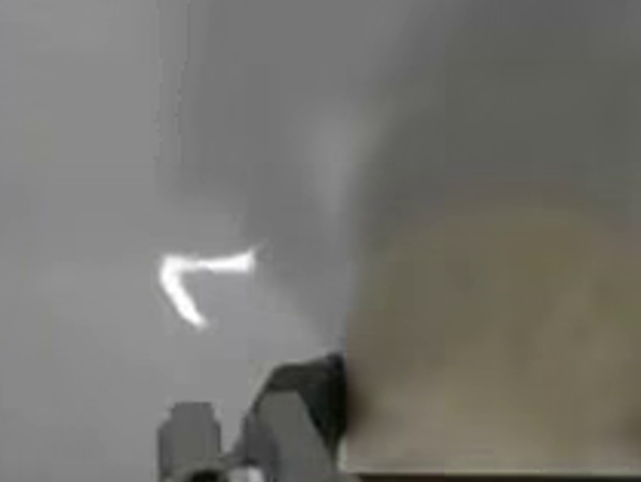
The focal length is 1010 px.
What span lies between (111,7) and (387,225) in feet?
0.269

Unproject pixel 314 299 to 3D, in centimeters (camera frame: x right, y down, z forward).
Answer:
(-0.1, 1.4, 24.8)

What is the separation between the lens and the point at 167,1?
0.774 feet

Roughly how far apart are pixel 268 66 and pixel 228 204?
0.034 metres

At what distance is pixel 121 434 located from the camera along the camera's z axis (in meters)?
0.257

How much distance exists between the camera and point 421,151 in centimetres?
23.9

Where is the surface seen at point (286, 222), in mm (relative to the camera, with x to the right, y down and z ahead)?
(-7, -5, 245)

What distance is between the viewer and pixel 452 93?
236mm

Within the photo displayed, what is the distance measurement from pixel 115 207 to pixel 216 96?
0.117 ft

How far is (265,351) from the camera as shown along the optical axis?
0.251 meters

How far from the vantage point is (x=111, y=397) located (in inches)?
10.06

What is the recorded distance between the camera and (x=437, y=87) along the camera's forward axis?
0.775 feet

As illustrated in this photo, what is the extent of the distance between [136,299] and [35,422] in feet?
0.125

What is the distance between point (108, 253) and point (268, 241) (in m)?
0.038

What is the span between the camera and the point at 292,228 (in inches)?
9.66

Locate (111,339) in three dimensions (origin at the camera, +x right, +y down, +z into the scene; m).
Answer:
(-0.049, 0.023, 0.253)

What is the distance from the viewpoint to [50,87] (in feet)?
0.792

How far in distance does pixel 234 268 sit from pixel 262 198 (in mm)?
18
